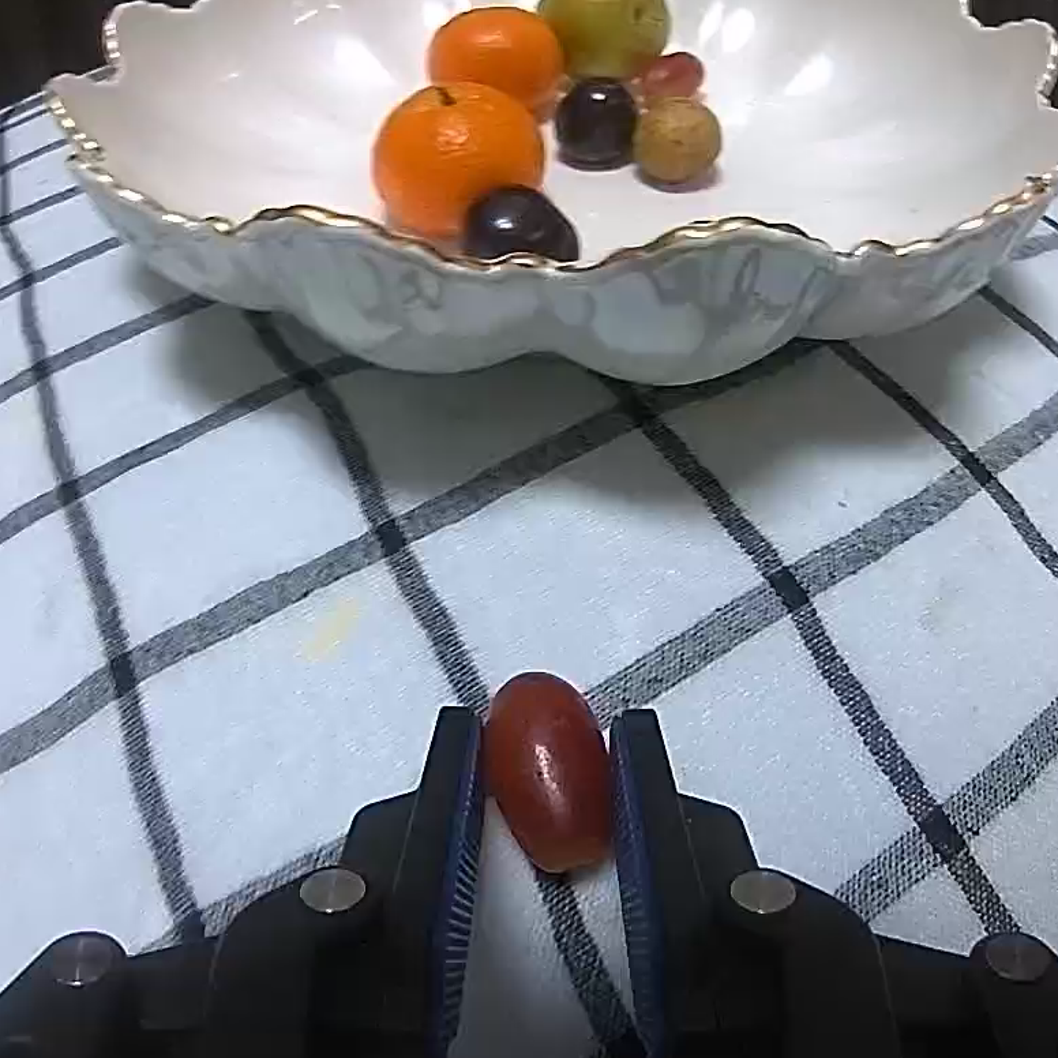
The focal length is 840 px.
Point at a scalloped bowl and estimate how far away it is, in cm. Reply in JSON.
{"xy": [897, 141], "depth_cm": 23.4}
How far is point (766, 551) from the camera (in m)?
0.161
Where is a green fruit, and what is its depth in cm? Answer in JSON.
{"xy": [604, 14], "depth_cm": 24.3}
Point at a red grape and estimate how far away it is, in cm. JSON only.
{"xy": [546, 791], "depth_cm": 11.1}
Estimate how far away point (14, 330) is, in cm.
20.7
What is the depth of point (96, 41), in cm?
55.2
